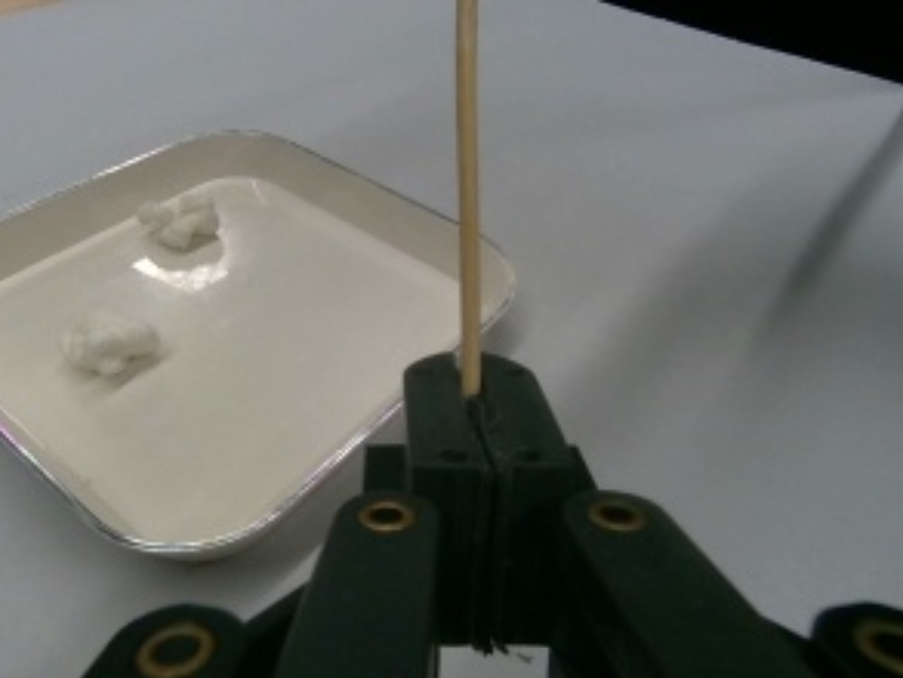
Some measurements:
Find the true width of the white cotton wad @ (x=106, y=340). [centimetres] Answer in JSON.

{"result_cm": 2.3}

